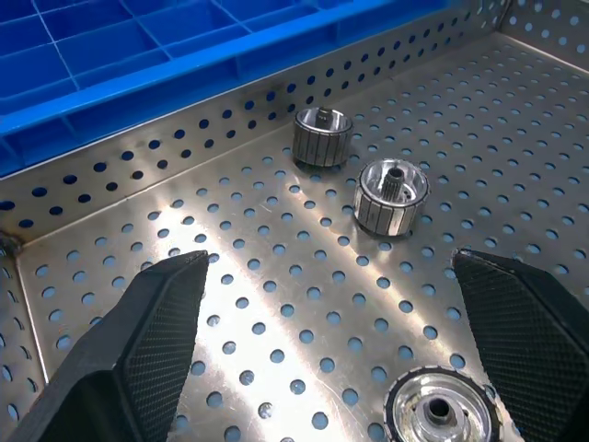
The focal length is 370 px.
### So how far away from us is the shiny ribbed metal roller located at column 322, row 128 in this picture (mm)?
242 millimeters.

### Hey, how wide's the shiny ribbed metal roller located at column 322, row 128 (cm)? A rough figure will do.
Best guess: 4 centimeters.

